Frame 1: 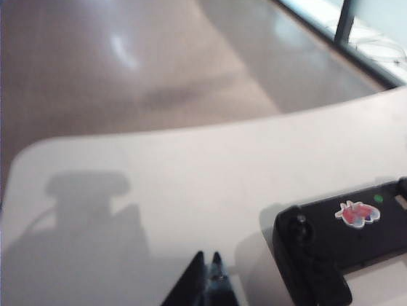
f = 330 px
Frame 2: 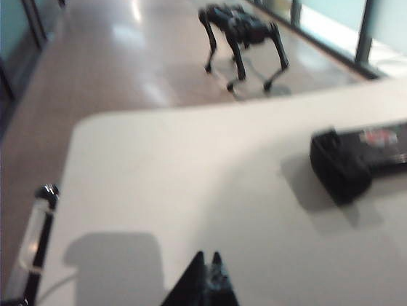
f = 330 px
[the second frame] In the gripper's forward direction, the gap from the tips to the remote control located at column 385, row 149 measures 312 mm.
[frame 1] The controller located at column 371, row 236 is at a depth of 347 mm.
